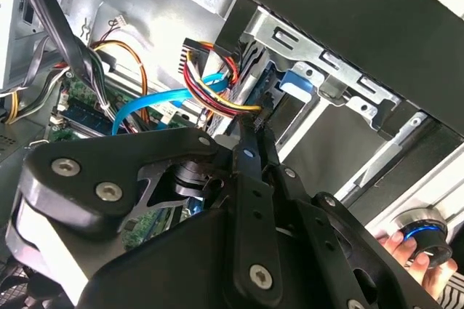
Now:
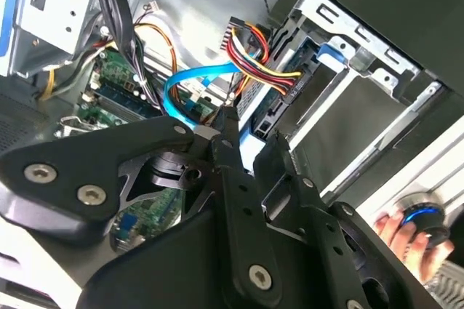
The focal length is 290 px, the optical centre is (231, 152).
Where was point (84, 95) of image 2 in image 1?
[52, 117]
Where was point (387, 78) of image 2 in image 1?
[364, 107]
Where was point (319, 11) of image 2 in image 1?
[275, 35]
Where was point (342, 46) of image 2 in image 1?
[309, 72]
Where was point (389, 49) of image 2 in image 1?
[362, 77]
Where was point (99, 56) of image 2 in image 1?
[65, 76]
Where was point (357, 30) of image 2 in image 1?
[322, 56]
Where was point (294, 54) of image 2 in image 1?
[256, 81]
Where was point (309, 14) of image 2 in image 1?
[263, 39]
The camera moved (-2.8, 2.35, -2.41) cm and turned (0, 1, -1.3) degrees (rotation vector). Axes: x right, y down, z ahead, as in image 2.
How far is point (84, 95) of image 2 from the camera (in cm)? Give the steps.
Match in image 1: (52, 117)
Lens distortion: small
Corrected for the turn = (52, 117) rotated by (0, -1, 1.3) degrees = (46, 112)
Shift in x = 46 − 84 = -38 px
Pixels from centre = 46 − 231 = -185 px
Depth = (focal length × move right − pixels from centre × move ahead) / shift = (290 × (-2.8) − (-185) × (-2.41)) / (-38) = (-812 − 445.85) / (-38) = -1257.85 / (-38) = 33.1 cm
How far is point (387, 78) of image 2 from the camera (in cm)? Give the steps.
Match in image 1: (364, 107)
Lens distortion: small
Corrected for the turn = (364, 107) rotated by (0, -1, 1.3) degrees = (359, 110)
Shift in y = 110 − 78 = 32 px
Pixels from centre = 110 − 152 = -42 px
Depth = (focal length × move down − pixels from centre × move ahead) / shift = (290 × 2.35 − (-42) × (-2.41)) / 32 = (681.5 − 101.22) / 32 = 580.28 / 32 = 18.1 cm
